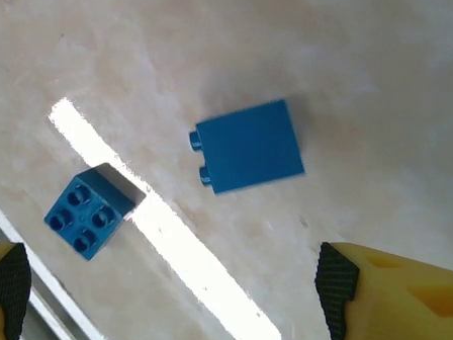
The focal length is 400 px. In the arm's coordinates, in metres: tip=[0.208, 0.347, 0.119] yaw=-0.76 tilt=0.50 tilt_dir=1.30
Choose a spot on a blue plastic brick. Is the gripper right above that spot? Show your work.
Blue plastic brick: at (249, 148)
Where the gripper would land: (218, 193)
Gap right in the image ≈ 0.013 m
Gap up in the image ≈ 0.019 m
Image right, in the arm's axes = (cos(yaw), sin(yaw)) = (cos(-0.76), sin(-0.76)) = (0.725, -0.689)
Image up, in the arm's axes = (-sin(yaw), cos(yaw)) = (0.689, 0.725)
Move = gap right * image right + gap up * image up = 0.013 * (0.725, -0.689) + 0.019 * (0.689, 0.725) = (0.023, 0.005) m
Goal = tip + move = (0.208, 0.347) + (0.023, 0.005) = (0.231, 0.352) m
Distance to move = sqrt(0.023^2 + 0.005^2) = 0.024 m
Lined up (within 0.02 m)? 0.024 >= 0.02, so no
